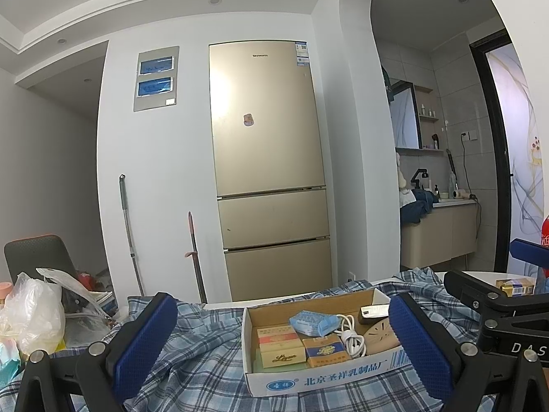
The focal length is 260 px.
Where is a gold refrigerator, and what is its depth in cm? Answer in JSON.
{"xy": [266, 139], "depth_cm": 115.5}
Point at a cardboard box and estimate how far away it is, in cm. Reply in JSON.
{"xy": [264, 384], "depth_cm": 23.7}
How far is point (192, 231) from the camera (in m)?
1.320
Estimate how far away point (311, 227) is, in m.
1.235
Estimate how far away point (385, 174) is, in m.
1.366
